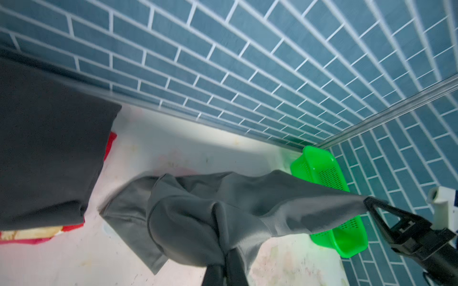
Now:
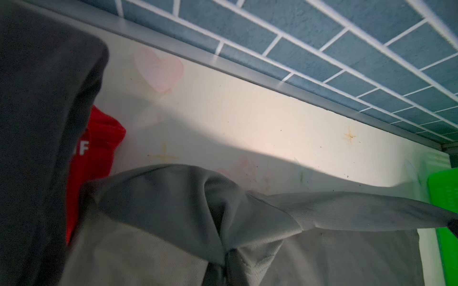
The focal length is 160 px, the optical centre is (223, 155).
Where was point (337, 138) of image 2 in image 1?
[229, 143]
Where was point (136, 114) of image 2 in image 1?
[120, 129]
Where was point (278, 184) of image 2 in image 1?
[194, 163]
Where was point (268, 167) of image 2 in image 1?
[188, 155]
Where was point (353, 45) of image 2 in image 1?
[218, 101]
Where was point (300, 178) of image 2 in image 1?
[206, 160]
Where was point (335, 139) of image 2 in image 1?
[228, 144]
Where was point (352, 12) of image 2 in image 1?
[209, 91]
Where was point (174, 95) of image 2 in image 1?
[138, 122]
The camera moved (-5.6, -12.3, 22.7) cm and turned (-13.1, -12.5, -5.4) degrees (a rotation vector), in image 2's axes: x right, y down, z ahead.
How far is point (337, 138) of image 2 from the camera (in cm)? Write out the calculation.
Same point in image 1: (229, 143)
Lens distortion: small
With the camera's turn undone = (229, 143) rotated by (13.1, 12.5, 5.4) degrees = (269, 106)
Disparity in x = 269 - 337 = -68 px
Pixels from centre = 269 - 223 = 46 px
Depth = (focal length * move right - pixels from centre * move ahead) / disparity = (160 * (-5.6) - 46 * 22.7) / (-68) = (-896 - 1044.2) / (-68) = -1940.2 / (-68) = 28.5 cm
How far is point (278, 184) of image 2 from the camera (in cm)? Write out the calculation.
Same point in image 1: (194, 163)
Lens distortion: small
With the camera's turn undone = (194, 163) rotated by (13.1, 12.5, 5.4) degrees = (230, 125)
Disparity in y = 125 - 184 = -59 px
Pixels from centre = 125 - 155 = -30 px
Depth = (focal length * move down - pixels from centre * move ahead) / disparity = (160 * (-12.3) - (-30) * 22.7) / (-59) = (-1968 - (-681)) / (-59) = -1287 / (-59) = 21.8 cm
